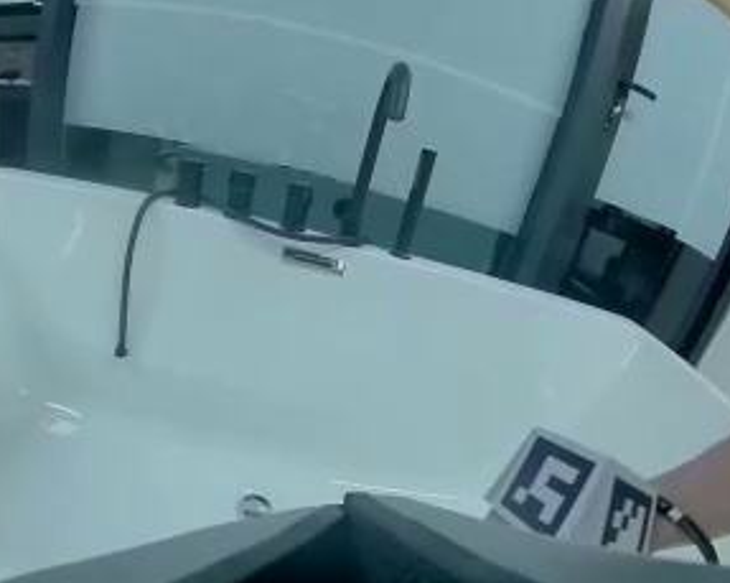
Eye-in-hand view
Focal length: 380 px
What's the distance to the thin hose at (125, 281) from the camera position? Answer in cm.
58.5
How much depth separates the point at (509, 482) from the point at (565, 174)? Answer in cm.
86.9
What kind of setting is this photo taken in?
Inside or over a white bathtub
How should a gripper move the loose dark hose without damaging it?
Grip it gently near its free end and move it slowly, without kinking it or pulling hard on where it's attached.
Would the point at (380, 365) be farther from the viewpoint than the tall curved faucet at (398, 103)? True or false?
true
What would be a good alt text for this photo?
A tilted view of a white tub with dark fixtures along its rim, a thin dark hose hanging inside, and a black-and-white marker block near a person's arm.
